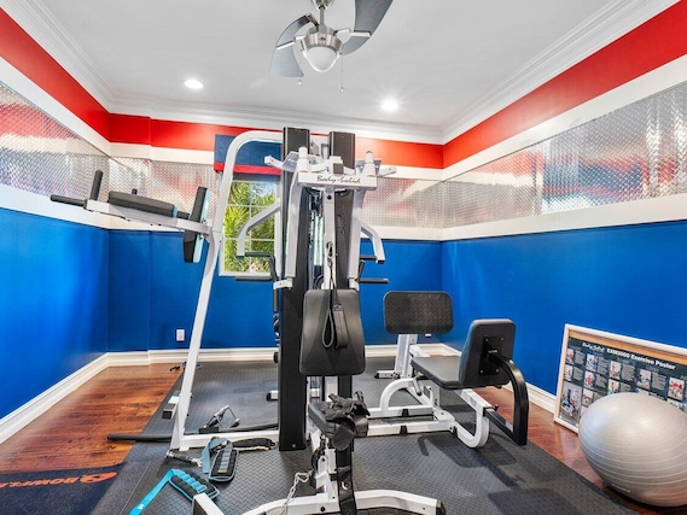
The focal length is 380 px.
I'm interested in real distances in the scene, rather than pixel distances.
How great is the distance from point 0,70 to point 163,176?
1.82 meters

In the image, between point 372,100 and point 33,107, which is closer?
point 33,107

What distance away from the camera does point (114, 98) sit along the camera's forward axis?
3.84 meters

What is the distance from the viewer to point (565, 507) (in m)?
1.75

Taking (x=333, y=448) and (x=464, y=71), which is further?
(x=464, y=71)

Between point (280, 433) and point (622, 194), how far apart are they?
2.59 m

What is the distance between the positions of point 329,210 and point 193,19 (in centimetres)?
182

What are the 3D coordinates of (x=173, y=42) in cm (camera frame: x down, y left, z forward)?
(-165, 131, 287)

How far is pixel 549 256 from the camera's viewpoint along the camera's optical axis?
2.95m

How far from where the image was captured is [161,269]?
402 centimetres

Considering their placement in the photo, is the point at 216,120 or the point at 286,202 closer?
the point at 286,202

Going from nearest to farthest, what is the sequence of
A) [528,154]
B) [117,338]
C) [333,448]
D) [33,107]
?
[333,448]
[33,107]
[528,154]
[117,338]

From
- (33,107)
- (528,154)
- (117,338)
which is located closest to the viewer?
(33,107)

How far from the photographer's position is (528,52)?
3000mm

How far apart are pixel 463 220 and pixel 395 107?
143 centimetres

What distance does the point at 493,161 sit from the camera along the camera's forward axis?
372 centimetres

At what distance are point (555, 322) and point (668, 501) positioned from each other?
1.33m

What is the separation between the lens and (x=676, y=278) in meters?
2.08

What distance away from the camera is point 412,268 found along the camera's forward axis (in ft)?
15.0

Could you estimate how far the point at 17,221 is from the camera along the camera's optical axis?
2.41 metres

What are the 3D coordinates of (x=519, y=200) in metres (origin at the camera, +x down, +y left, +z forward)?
(-0.50, -1.54, 3.30)

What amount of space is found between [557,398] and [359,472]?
1602 mm

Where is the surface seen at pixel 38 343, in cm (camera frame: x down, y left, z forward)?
(61, 217, 264)
